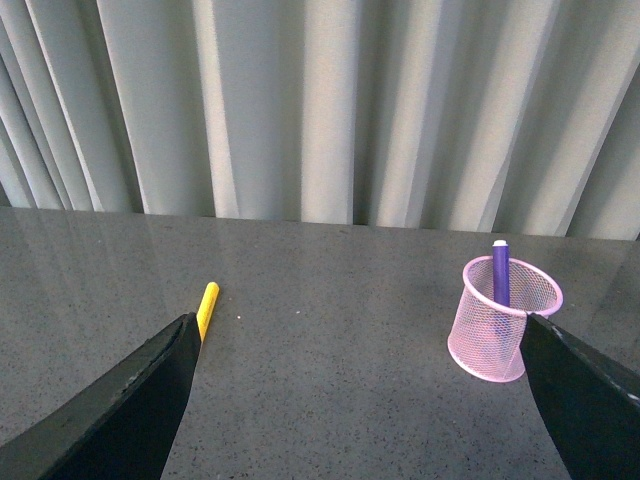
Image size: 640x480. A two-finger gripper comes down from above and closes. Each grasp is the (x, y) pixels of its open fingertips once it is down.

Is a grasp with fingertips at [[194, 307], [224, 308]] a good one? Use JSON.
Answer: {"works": true}

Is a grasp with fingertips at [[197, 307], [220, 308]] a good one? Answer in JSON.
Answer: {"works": true}

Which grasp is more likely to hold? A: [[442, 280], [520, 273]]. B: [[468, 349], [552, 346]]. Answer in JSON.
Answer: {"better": "A", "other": "slips"}

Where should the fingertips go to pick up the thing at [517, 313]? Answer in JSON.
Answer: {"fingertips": [[450, 287], [526, 285]]}

